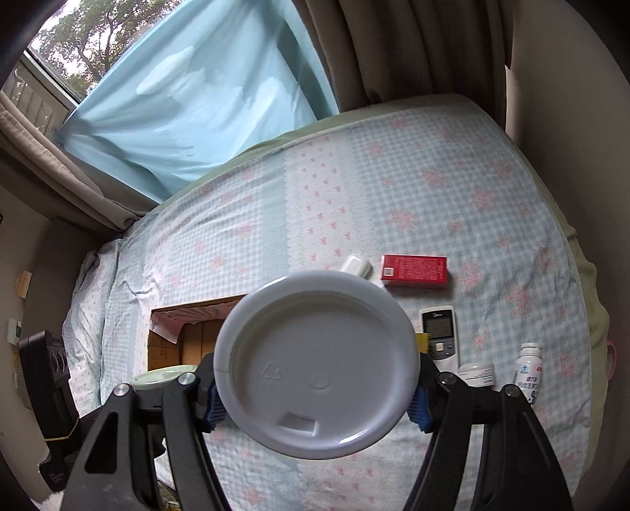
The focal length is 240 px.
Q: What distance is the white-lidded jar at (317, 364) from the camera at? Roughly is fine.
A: about 77 mm
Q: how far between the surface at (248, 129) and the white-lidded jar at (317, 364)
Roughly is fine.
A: about 1103 mm
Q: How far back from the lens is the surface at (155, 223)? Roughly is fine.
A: about 843 mm
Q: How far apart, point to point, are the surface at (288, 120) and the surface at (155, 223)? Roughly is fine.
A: about 724 mm
